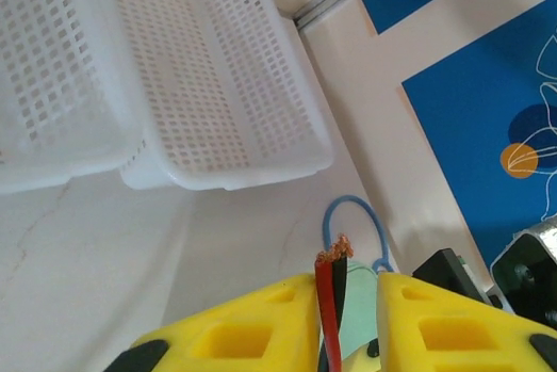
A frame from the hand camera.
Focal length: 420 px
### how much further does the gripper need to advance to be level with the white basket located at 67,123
Approximately 22.1 centimeters.

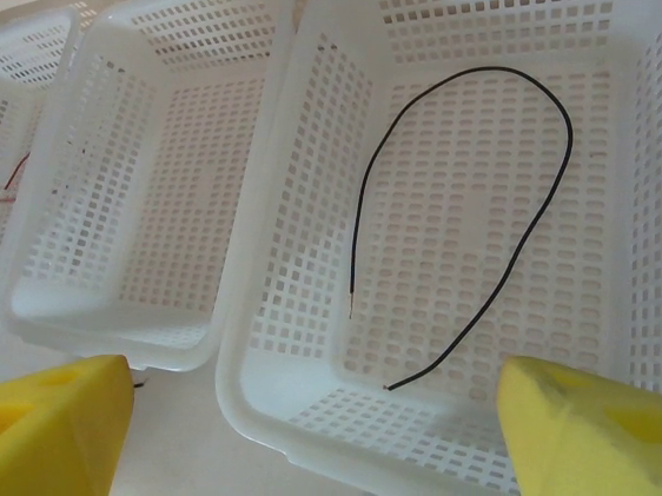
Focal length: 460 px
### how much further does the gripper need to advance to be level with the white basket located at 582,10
Approximately 29.0 centimeters.

